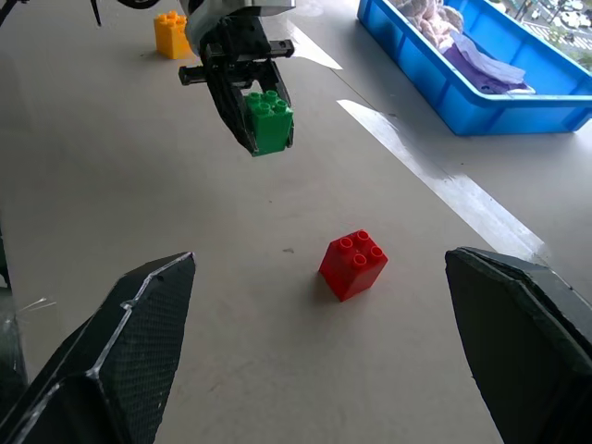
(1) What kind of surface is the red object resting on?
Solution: A plain, greyish flat surface
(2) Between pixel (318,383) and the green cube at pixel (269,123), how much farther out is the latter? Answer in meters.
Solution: 0.037 metres.
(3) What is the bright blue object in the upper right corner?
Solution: It is a blue plastic bin with some cloth in it.
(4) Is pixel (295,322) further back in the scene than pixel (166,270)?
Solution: Yes.
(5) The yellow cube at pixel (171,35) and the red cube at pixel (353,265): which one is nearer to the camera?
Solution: The red cube.
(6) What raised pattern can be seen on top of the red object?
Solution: It has four round studs on top.
